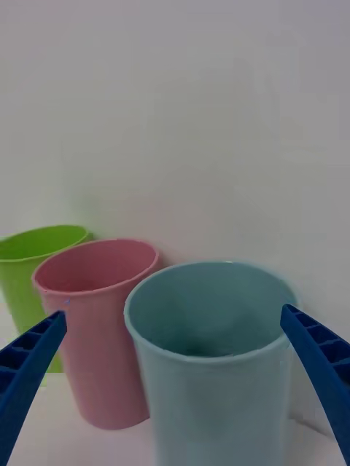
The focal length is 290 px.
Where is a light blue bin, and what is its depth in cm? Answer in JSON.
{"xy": [214, 361], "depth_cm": 20.2}
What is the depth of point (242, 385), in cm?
21.6
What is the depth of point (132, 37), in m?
0.349
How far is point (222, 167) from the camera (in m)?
0.331
